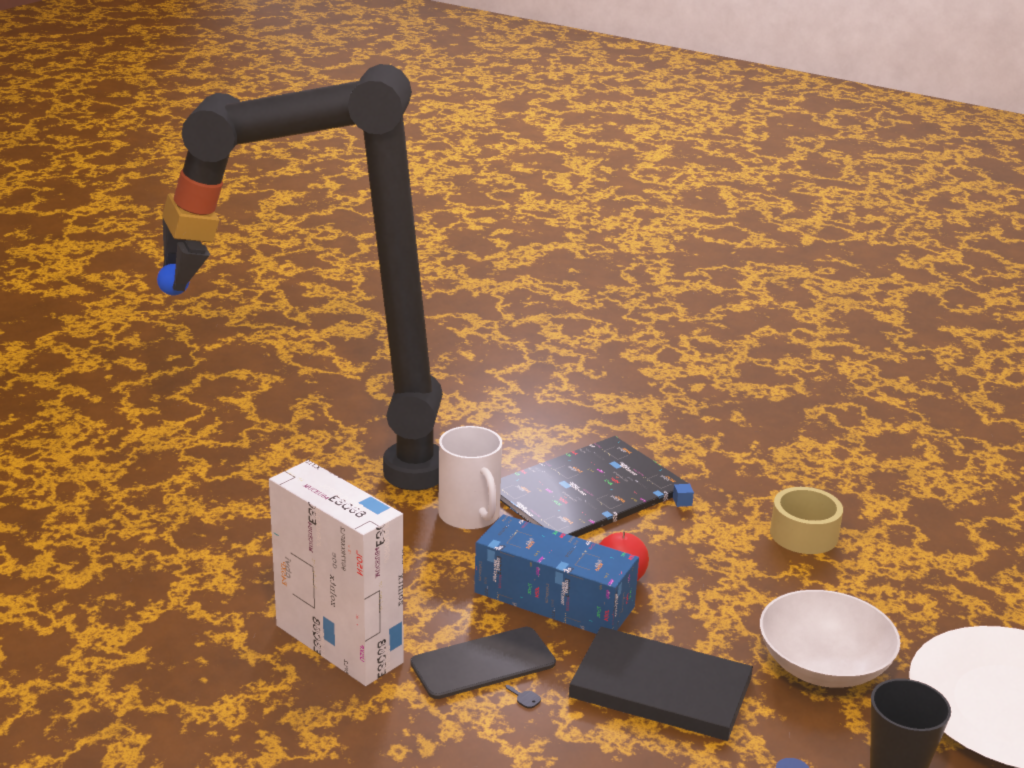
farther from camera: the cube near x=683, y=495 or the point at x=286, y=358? the point at x=286, y=358
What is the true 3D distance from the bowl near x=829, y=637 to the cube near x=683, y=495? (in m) 0.33 m
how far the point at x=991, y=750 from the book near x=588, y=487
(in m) 0.67 m
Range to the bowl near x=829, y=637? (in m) 1.79 m
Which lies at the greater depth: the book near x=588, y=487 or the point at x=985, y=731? the book near x=588, y=487
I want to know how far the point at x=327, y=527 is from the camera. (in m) 1.63 m
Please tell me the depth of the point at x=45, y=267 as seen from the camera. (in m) 2.69 m
